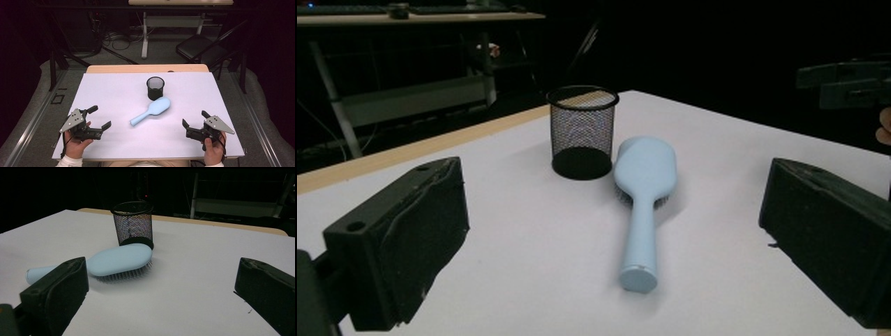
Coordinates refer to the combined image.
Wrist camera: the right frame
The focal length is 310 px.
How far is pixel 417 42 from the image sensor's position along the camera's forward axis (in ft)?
5.890

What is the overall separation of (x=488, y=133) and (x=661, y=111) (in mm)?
345

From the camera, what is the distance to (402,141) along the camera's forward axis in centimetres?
179.2

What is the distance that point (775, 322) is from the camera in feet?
0.756

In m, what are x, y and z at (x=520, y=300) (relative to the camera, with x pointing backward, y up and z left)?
(-0.239, -0.104, 0.058)

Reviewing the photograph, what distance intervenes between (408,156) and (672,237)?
0.413 m

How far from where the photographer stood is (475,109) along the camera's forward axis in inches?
88.78

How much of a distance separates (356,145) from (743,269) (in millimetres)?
1691

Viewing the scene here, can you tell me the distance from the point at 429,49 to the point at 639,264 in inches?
82.51

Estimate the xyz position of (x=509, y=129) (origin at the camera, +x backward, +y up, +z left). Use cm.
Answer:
(-51.9, 6.6, 14.5)

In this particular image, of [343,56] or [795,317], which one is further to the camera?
[343,56]

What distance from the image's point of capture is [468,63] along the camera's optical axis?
2.071m

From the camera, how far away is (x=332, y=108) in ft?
4.682

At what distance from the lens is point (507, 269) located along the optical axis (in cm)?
26.4

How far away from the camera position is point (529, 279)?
0.842 ft

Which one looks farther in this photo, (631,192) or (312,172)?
(312,172)

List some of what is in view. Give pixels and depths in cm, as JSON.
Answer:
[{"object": "hairbrush", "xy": [640, 203], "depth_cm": 30.5}]

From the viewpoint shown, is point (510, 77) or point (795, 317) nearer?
point (795, 317)
